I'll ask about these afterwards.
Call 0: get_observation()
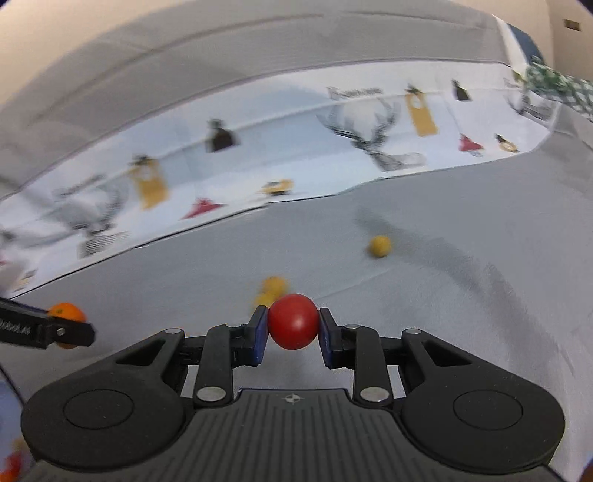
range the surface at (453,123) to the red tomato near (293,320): 68.4 cm
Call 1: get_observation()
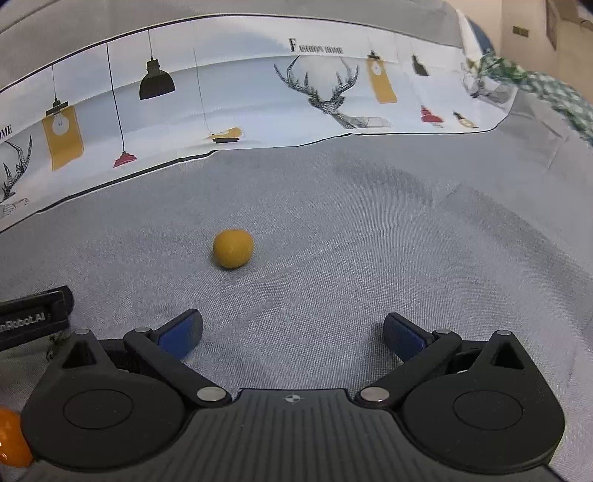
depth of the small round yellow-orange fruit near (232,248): 17.6 cm
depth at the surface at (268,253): 19.1 cm
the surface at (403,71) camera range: 53.8 cm
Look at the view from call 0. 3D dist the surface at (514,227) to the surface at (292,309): 40.8 cm
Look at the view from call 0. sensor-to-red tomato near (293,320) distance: 13.2 cm
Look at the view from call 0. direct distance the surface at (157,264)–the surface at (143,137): 27.3 cm
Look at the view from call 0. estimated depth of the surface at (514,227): 33.5 cm
